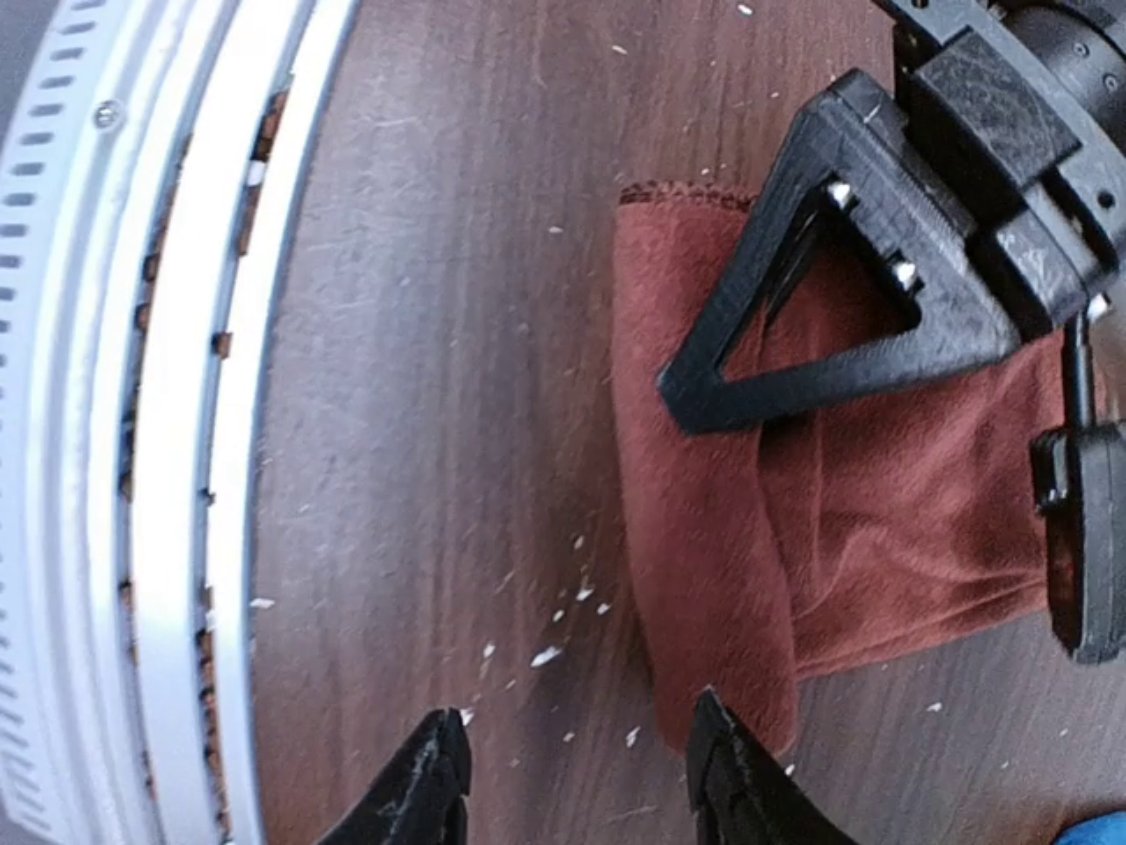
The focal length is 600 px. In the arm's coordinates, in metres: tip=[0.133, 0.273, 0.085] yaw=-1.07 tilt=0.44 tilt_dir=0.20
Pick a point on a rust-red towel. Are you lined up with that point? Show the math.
Rust-red towel: pixel (862, 532)
Spot straight below the gripper: (546, 612)
Error right in the picture ≈ 0.096 m
Error up in the picture ≈ 0.018 m
Picture right, in the arm's axes = (cos(yaw), sin(yaw)) = (cos(-1.07), sin(-1.07)) = (0.480, -0.877)
Picture up, in the arm's axes = (-sin(yaw), cos(yaw)) = (0.877, 0.480)
Move = error right · picture right + error up · picture up = 0.096 · (0.480, -0.877) + 0.018 · (0.877, 0.480) = (0.062, -0.076) m
Target = tip + move = (0.133, 0.273) + (0.062, -0.076) = (0.195, 0.197) m
Length of the move = √(0.062² + (-0.076)²) = 0.098 m
Lined up (within 0.02 m)? 0.098 ≥ 0.02, so no
